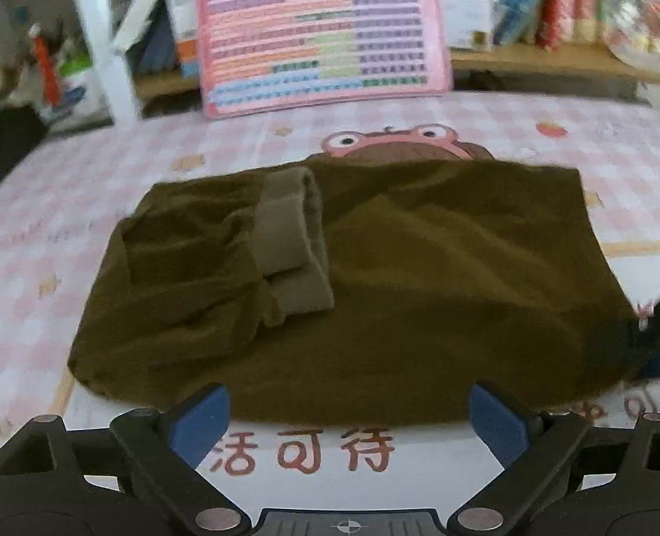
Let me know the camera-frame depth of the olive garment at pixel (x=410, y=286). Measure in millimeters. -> 264
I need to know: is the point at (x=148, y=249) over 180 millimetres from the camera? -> Yes
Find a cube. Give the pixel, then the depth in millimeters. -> No cube visible
